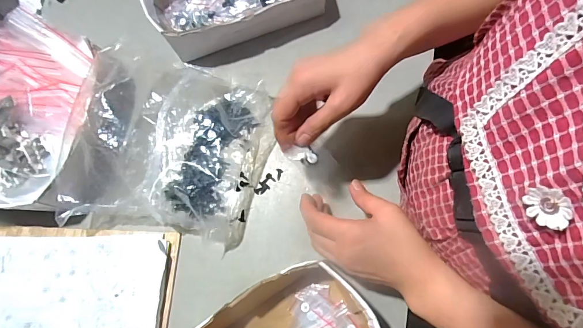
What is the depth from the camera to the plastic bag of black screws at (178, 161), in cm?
43.2
